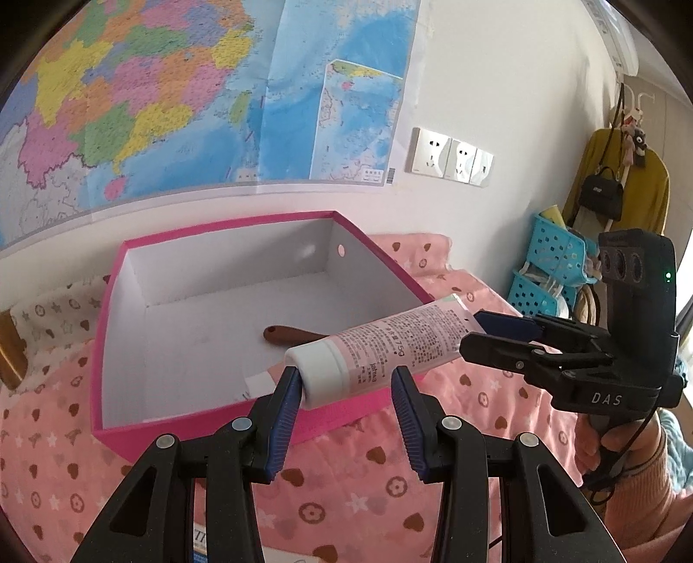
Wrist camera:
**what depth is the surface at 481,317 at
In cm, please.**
19.0 cm

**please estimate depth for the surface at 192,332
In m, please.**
0.284 m

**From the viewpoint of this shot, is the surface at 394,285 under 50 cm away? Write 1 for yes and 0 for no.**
1

